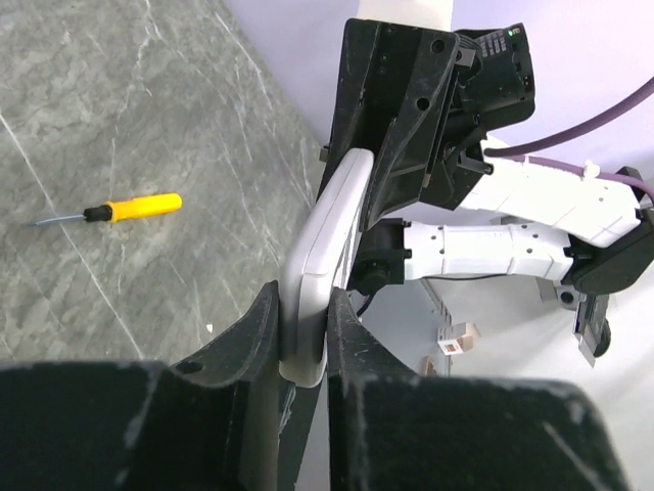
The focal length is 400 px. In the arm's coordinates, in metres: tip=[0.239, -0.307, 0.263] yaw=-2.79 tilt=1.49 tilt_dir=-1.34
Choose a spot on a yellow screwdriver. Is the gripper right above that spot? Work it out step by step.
Yellow screwdriver: at (112, 212)
Spot straight below the gripper: (32, 380)
Gap right in the image ≈ 0.006 m
Gap up in the image ≈ 0.141 m
Image right, in the arm's axes = (cos(yaw), sin(yaw)) = (cos(-2.79), sin(-2.79)) = (-0.939, -0.344)
Image up, in the arm's axes = (-sin(yaw), cos(yaw)) = (0.344, -0.939)
Move = gap right × image right + gap up × image up = 0.006 × (-0.939, -0.344) + 0.141 × (0.344, -0.939) = (0.043, -0.134) m
Goal = tip + move = (0.239, -0.307) + (0.043, -0.134) = (0.282, -0.441) m
Length of the move = √(0.043² + (-0.134)²) = 0.141 m
Lined up (within 0.02 m)? 0.141 ≥ 0.02, so no
